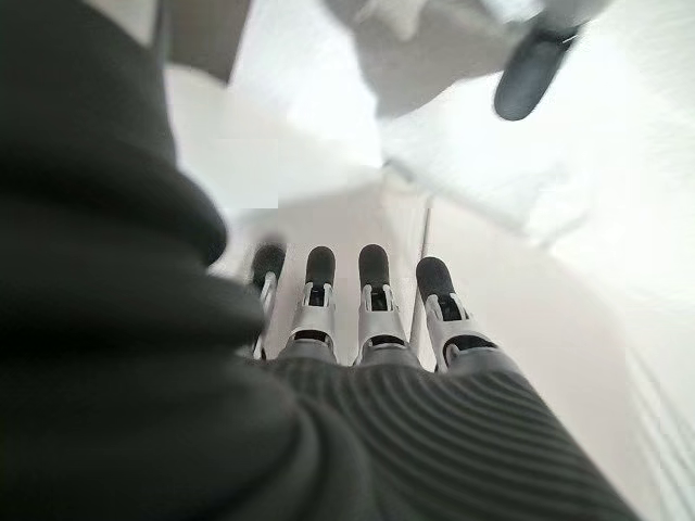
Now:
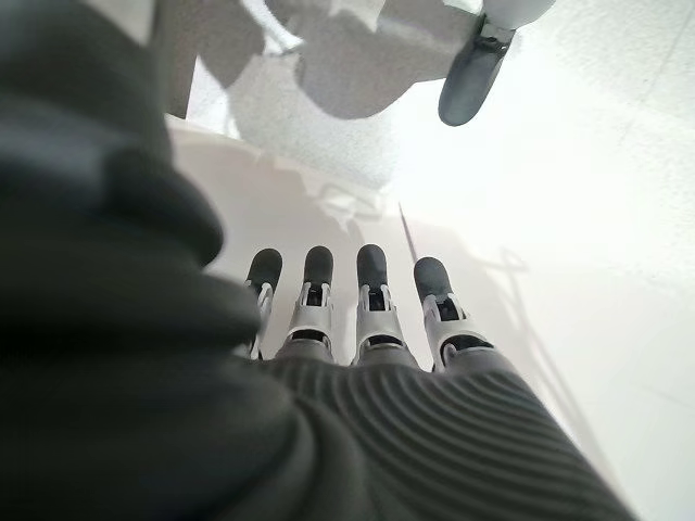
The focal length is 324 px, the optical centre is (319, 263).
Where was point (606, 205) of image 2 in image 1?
[664, 232]
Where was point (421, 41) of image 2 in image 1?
[483, 27]
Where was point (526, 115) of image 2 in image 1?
[588, 120]
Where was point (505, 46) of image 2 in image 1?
[568, 39]
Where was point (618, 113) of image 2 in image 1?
[692, 131]
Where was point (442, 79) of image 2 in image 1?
[499, 70]
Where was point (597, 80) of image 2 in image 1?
[674, 92]
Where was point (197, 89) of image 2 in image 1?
[248, 58]
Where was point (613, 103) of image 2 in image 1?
[688, 120]
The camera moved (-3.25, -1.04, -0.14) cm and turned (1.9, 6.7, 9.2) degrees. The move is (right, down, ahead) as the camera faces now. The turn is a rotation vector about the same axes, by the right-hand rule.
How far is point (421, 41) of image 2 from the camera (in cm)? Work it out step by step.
Match in image 1: (483, 27)
Lens distortion: small
Corrected for the turn = (483, 27) rotated by (-1.9, -6.7, -9.2) degrees = (399, 34)
Shift in x = 399 − 421 = -22 px
Pixels from centre = 399 − 319 = 80 px
Depth = (focal length × move right − pixels from centre × move ahead) / shift = (324 × (-3.25) − 80 × (-0.14)) / (-22) = (-1053 − (-11.2)) / (-22) = -1041.8 / (-22) = 47.4 cm
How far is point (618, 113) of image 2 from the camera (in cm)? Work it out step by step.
Match in image 1: (692, 131)
Lens distortion: too large to triangulate
Estimated depth ≈ 47.8 cm
